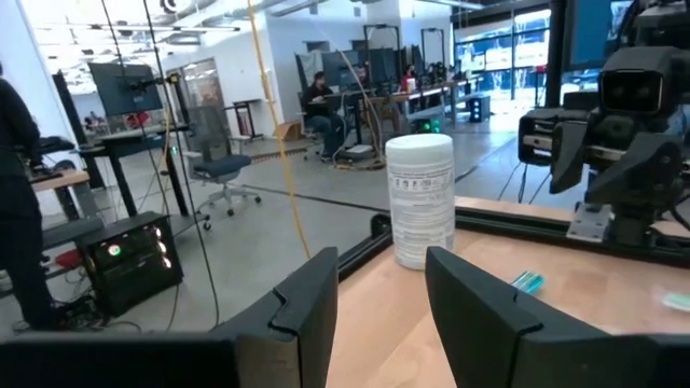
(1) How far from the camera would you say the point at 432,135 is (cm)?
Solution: 57.0 centimetres
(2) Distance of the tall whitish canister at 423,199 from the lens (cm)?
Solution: 53.9 centimetres
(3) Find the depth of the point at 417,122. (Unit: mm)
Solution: 4765 millimetres
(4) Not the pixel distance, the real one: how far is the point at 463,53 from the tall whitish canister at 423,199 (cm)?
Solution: 557.9 centimetres
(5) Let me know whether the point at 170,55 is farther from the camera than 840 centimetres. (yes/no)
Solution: no
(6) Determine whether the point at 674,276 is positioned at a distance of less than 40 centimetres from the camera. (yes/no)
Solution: no
